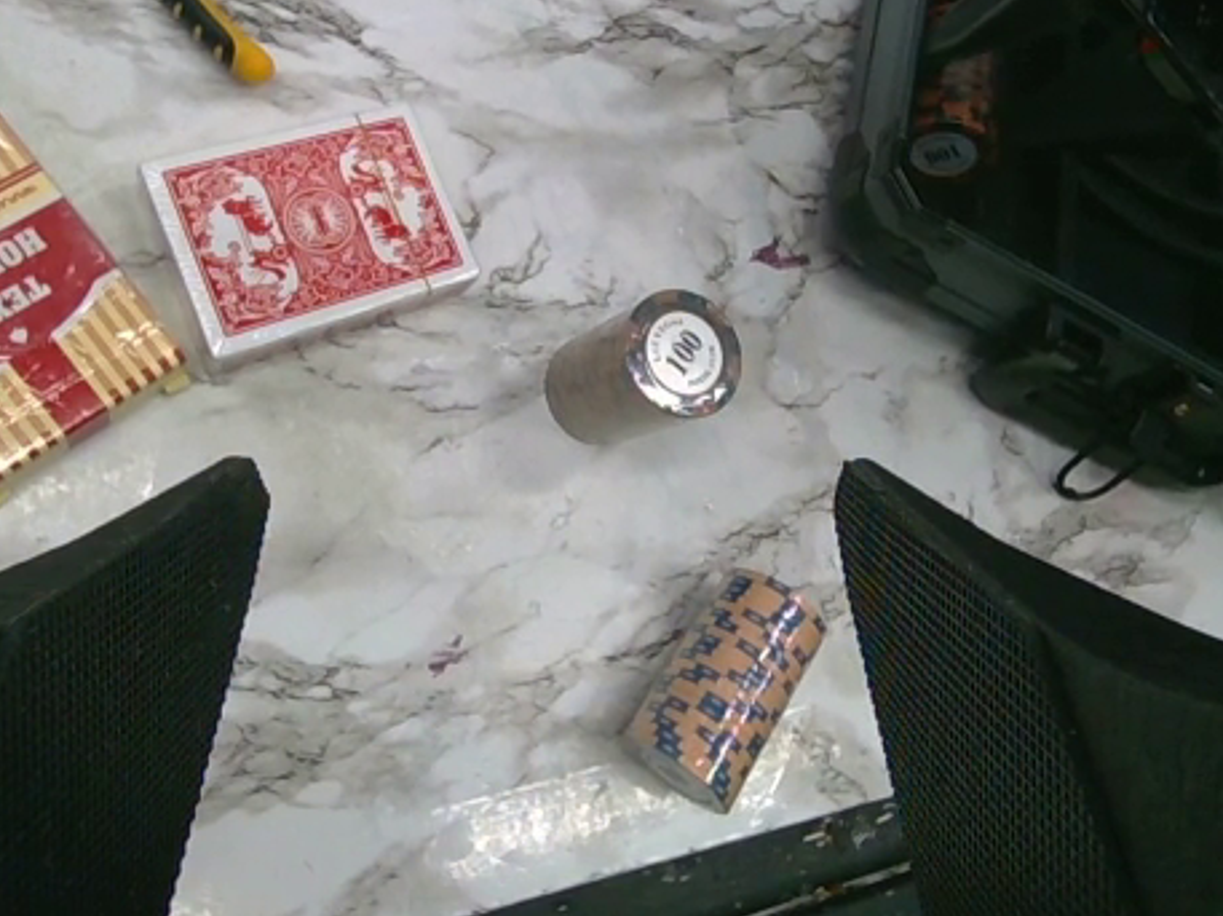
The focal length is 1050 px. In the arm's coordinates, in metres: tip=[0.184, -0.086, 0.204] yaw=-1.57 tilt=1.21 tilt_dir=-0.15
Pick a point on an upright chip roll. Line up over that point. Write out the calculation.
Upright chip roll: at (646, 365)
Going straight down, the gripper lands at: (323, 591)
Offset right in the image ≈ 0.078 m
Offset up in the image ≈ 0.063 m
Image right, in the arm's axes = (cos(yaw), sin(yaw)) = (cos(-1.57), sin(-1.57)) = (0.001, -1.000)
Image up, in the arm's axes = (-sin(yaw), cos(yaw)) = (1.000, 0.001)
Move = offset right * image right + offset up * image up = 0.078 * (0.001, -1.000) + 0.063 * (1.000, 0.001) = (0.063, -0.078) m
New position = tip + move = (0.184, -0.086) + (0.063, -0.078) = (0.247, -0.164) m
Length of the move = sqrt(0.063^2 + (-0.078)^2) = 0.100 m
Lined up already (within 0.02 m)? 0.100 >= 0.02, so no
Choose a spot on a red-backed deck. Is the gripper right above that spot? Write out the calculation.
Red-backed deck: at (306, 231)
Going straight down, the gripper lands at: (323, 591)
Offset right in the image ≈ -0.017 m
Offset up in the image ≈ 0.109 m
Image right, in the arm's axes = (cos(yaw), sin(yaw)) = (cos(-1.57), sin(-1.57)) = (0.001, -1.000)
Image up, in the arm's axes = (-sin(yaw), cos(yaw)) = (1.000, 0.001)
Move = offset right * image right + offset up * image up = -0.017 * (0.001, -1.000) + 0.109 * (1.000, 0.001) = (0.109, 0.017) m
New position = tip + move = (0.184, -0.086) + (0.109, 0.017) = (0.293, -0.069) m
Length of the move = sqrt(0.109^2 + 0.017^2) = 0.110 m
Lined up (within 0.02 m)? 0.110 >= 0.02, so no
